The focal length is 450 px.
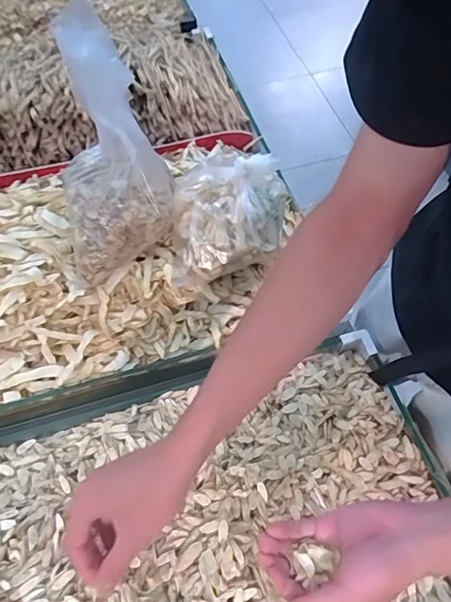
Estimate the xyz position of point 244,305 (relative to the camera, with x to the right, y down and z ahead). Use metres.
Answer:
(0.028, 0.007, 0.626)

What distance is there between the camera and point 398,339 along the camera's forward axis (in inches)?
23.66

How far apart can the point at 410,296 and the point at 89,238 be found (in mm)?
390

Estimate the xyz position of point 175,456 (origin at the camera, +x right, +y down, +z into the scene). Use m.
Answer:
(-0.039, 0.123, 0.347)

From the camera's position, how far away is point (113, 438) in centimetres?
55.4

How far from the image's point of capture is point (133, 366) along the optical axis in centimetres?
60.7

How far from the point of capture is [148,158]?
56.5 centimetres

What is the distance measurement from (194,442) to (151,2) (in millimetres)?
1112

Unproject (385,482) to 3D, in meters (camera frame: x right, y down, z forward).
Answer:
(0.187, 0.213, 0.509)

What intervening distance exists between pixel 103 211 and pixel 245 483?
0.346m

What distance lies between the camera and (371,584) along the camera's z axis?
12.64 inches

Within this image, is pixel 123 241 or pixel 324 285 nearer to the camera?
pixel 324 285

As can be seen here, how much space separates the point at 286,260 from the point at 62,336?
35.1 centimetres

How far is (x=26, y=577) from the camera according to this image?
422 millimetres

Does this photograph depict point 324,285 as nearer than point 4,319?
Yes

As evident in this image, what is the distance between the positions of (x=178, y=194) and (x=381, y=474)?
424mm

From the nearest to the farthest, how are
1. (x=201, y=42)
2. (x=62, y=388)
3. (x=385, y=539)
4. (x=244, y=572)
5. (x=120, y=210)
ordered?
1. (x=385, y=539)
2. (x=244, y=572)
3. (x=120, y=210)
4. (x=62, y=388)
5. (x=201, y=42)

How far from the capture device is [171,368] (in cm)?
62.8

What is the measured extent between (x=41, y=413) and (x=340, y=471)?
0.411m

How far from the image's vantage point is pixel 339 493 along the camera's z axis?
0.507m

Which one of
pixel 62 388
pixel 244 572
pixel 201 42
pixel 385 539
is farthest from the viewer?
pixel 201 42

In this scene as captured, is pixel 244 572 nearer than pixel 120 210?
Yes

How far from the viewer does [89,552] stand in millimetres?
355
